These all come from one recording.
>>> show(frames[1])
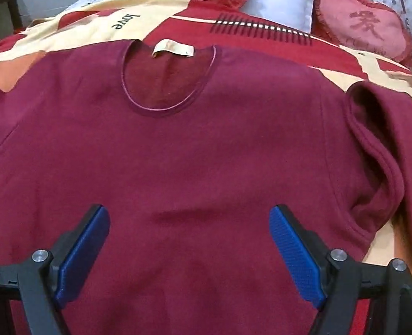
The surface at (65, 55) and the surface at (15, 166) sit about 15.1cm from each other.
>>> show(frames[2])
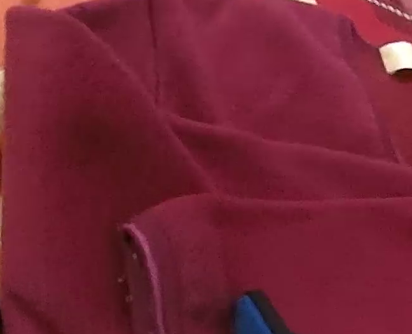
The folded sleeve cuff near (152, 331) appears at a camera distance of 8.7cm.
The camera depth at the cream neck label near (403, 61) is 19.9cm.
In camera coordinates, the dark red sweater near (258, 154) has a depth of 14.7cm.
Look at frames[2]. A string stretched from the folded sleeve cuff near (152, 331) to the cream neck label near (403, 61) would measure 19.8cm.
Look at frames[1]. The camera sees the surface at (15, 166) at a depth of 17.6cm.
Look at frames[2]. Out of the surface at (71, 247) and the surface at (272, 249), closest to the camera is the surface at (71, 247).
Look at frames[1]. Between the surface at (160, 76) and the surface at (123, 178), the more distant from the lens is the surface at (160, 76).
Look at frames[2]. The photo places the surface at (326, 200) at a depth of 15.0cm.
